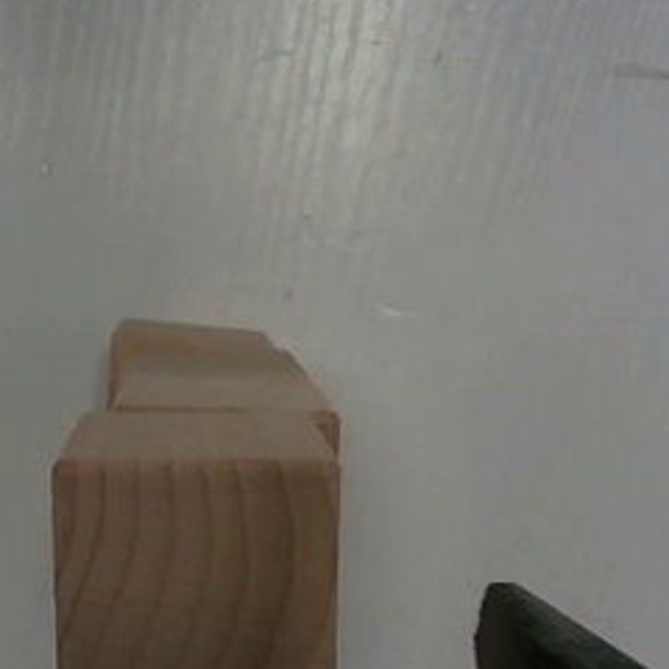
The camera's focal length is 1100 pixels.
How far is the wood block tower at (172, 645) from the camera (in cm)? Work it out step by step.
Actual size ≈ 2.9 cm
Edge pixels: (59, 645), (333, 645)
Apparent size = 333 − 59 = 274 px
Distance = focal length × actual size ÷ apparent size = 1100 × 2.9 ÷ 274 = 11.6 cm
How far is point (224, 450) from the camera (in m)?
0.115
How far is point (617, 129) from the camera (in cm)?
22.1
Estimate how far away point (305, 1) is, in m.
0.213
